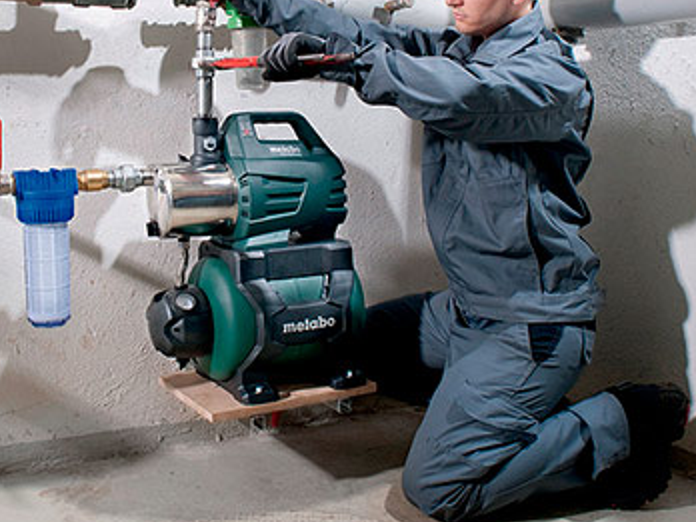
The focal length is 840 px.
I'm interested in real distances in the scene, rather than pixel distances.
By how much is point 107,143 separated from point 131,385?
1.62ft

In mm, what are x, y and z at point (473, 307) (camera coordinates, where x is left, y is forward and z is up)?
(-214, 1559, -78)

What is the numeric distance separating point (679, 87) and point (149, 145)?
103cm

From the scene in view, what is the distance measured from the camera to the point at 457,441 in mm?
1477

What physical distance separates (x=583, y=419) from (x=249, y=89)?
2.89ft

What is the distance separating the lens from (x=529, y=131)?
56.5 inches

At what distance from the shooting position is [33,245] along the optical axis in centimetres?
138

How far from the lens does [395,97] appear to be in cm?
135

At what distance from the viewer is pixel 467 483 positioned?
4.84ft

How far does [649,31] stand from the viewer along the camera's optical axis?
1742mm

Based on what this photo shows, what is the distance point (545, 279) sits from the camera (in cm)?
153

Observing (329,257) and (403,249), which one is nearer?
(329,257)

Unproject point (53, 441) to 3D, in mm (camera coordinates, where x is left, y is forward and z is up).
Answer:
(576, 1613, -350)

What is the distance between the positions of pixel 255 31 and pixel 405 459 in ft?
2.93

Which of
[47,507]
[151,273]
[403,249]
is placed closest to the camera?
[47,507]

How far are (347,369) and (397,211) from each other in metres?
0.52

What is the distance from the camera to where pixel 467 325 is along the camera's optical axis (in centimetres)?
160

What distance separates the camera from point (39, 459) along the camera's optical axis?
5.25ft

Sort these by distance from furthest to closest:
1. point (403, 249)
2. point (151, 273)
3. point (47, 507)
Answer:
1. point (403, 249)
2. point (151, 273)
3. point (47, 507)

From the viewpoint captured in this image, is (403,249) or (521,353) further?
(403,249)

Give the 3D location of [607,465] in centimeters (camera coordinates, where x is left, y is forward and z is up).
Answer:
(-42, 152, -33)

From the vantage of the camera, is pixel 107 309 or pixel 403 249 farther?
pixel 403 249

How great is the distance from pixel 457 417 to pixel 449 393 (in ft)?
0.17
